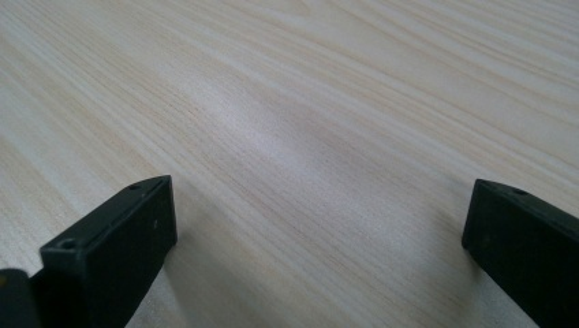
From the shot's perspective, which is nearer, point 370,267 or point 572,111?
point 370,267

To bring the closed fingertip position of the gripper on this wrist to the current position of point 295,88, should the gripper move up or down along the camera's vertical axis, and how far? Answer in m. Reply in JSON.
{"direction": "up", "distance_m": 0.038}

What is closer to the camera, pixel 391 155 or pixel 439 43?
pixel 391 155

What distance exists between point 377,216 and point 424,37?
9.3cm

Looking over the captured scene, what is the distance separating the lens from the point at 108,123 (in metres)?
0.116

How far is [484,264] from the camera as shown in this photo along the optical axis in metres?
0.077

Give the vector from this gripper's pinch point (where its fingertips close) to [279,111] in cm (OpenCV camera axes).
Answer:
(-1.3, -2.8, 0.7)

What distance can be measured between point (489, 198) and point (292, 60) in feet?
0.306

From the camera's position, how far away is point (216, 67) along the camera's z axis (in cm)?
13.0

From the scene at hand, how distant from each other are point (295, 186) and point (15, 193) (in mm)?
98

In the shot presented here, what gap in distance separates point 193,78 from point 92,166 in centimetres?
5.2

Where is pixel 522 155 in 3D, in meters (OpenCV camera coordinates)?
(0.088, -0.003, 0.111)

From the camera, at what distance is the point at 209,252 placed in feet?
0.311

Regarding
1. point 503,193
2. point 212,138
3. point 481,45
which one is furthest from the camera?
point 481,45

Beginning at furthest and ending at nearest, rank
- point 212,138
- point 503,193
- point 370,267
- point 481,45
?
point 481,45 > point 212,138 > point 370,267 > point 503,193

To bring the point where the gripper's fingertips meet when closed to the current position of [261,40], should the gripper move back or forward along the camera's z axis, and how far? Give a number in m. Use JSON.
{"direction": "forward", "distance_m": 0.025}

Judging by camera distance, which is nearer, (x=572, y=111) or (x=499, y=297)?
(x=499, y=297)

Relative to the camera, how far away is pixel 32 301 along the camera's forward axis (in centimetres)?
4.3

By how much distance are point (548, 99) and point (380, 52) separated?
7.2 cm

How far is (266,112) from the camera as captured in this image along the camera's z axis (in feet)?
0.390

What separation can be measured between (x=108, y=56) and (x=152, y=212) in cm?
10.0

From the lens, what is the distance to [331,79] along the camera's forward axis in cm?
12.7

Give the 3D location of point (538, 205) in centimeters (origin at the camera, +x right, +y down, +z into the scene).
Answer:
(5.5, 0.9, 6.4)

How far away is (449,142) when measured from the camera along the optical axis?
0.113m

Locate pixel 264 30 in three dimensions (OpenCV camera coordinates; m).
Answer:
(-0.012, -0.063, 0.141)

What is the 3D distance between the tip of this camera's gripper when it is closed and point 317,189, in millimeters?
8

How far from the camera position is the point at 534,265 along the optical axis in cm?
6.2
